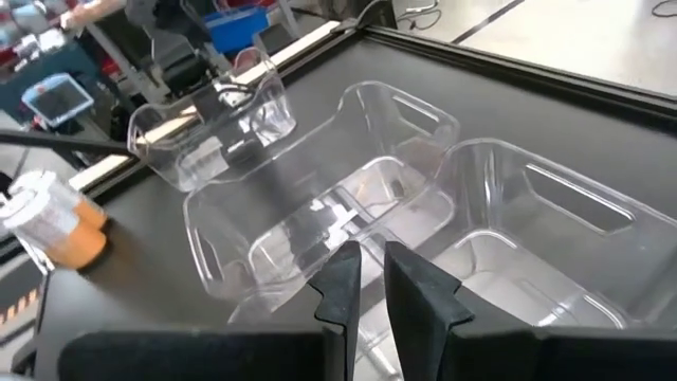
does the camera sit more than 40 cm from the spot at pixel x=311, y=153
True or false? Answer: true
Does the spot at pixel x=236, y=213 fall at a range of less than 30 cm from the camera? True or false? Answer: false
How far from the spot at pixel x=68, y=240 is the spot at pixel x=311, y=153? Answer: 37.3 cm
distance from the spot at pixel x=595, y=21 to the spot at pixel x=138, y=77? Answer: 309.8 cm
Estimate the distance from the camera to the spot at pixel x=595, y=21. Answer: 201.9 cm
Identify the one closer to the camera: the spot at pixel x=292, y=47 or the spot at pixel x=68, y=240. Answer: the spot at pixel x=68, y=240
